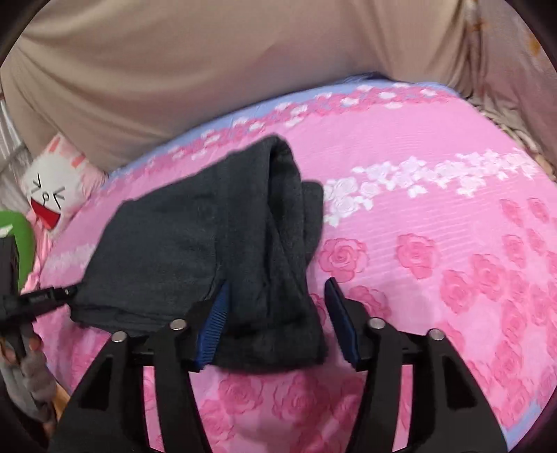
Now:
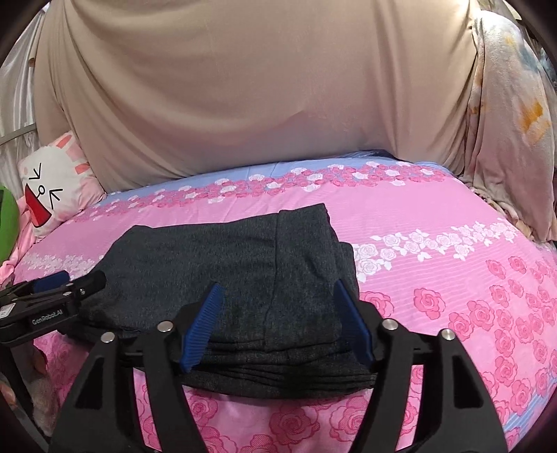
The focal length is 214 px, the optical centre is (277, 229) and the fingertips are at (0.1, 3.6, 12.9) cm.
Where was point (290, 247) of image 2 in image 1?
[228, 198]
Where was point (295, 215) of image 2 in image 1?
[238, 158]
